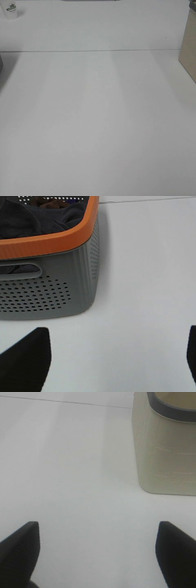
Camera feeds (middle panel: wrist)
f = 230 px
Q: how much do i slide the jaws over and up or down so they're lined up on the towel at (20,221)
A: 182 mm to the right, 27 mm up B: 182 mm to the left, 27 mm up C: 182 mm to the left, 27 mm down D: 182 mm to the right, 27 mm down
A: B
Q: Distance from the jaw tips to the orange-rimmed grey basket at (41,286) along the approach axis?
A: 131 mm B: 222 mm C: 377 mm
A: B
Q: How far is the towel at (20,221) beyond where the jaws currently end, along the gripper axis?
A: 353 mm B: 1232 mm C: 659 mm
A: A
Q: From the wrist camera view, is the orange-rimmed grey basket at (41,286) on the gripper's left side?
A: No B: Yes
A: B
